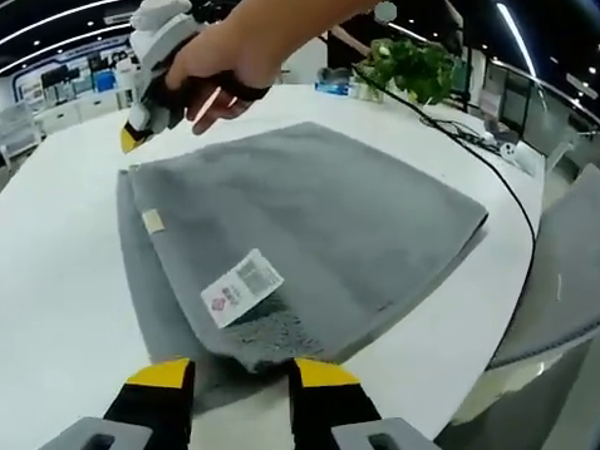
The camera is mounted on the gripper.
Operator: How far apart, point to point, are the surface at (310, 262) and the surface at (313, 146)? Reply in plain English.
Robot: My estimate is 9.7 inches.
Operator: farther from camera: the potted plant @ (411, 64) or the grey towel @ (299, 212)? Reply in plain English.
Robot: The potted plant, it's more distant.
Operator: Give the depth of the surface at (98, 206) relative to the camera. Reply in plain English.
Robot: Maybe 10.1 inches.
Operator: What's the camera's distance to the surface at (313, 146)? Reply in plain English.
Robot: I'd estimate 15.6 inches.
